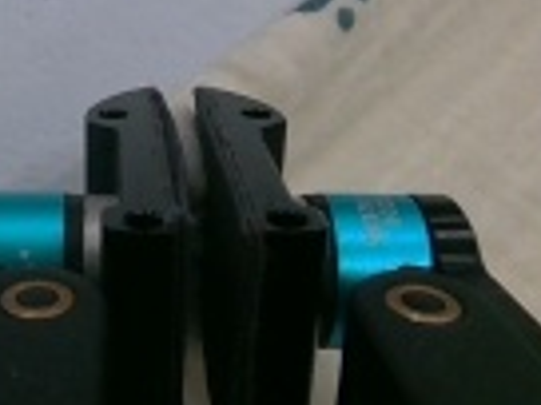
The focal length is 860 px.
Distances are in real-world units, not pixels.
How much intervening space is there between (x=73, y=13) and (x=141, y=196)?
2.49 inches

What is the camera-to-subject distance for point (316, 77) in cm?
13.0

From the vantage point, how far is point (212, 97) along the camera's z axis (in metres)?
0.11

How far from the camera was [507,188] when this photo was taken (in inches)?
5.18

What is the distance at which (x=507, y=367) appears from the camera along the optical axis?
2.73 inches

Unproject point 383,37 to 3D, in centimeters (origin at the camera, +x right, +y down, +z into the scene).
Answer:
(1.7, -2.6, 14.1)

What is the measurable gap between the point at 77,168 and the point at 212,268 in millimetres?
41

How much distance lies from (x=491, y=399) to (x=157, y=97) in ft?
0.18

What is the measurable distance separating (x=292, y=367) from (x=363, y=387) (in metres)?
0.01

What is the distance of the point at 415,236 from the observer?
0.09m

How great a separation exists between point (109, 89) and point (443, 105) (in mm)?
51

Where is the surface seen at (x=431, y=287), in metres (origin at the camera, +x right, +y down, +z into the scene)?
(0.013, 0.007, 0.078)

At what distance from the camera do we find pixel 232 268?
84mm

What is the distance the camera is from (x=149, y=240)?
3.06 inches

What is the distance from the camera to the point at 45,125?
125mm

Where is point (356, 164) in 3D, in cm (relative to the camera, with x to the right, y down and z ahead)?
(1.1, -0.5, 12.5)

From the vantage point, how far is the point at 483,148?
0.435ft

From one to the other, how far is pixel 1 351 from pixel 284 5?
94mm
